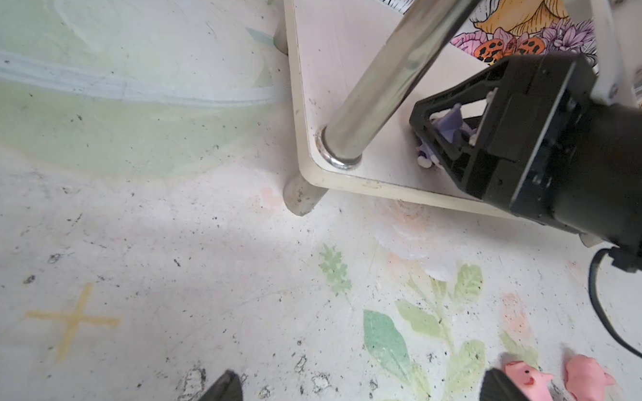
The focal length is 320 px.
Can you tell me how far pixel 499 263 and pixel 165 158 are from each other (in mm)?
316

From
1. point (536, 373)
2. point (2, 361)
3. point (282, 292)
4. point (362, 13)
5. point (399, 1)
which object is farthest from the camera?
point (399, 1)

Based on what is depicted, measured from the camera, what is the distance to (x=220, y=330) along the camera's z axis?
186 millimetres

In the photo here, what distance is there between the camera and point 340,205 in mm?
263

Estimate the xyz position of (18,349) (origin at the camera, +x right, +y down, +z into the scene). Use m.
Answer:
(-0.124, 0.058, 0.153)

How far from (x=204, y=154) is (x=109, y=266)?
85 mm

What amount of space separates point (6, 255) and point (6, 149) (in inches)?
2.09

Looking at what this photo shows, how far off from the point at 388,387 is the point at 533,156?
163mm

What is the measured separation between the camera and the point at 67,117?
206 millimetres

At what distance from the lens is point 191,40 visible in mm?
273

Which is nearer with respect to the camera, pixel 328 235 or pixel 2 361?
pixel 2 361

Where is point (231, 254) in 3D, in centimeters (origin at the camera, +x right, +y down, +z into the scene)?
(-5.3, 3.1, 20.8)

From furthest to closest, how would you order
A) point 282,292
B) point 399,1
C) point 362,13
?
point 399,1 → point 362,13 → point 282,292

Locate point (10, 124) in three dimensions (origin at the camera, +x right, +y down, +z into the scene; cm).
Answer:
(-15.8, -3.6, 19.2)

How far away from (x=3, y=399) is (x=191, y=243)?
9.0 centimetres

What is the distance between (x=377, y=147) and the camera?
0.212 meters

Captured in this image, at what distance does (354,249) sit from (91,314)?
0.515 feet

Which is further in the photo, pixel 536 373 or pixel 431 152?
pixel 536 373

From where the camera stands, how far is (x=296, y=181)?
22.4 cm

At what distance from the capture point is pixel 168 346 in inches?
6.83

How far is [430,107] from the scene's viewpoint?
0.204 m

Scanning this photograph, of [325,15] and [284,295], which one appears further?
[325,15]

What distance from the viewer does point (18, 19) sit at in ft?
0.723
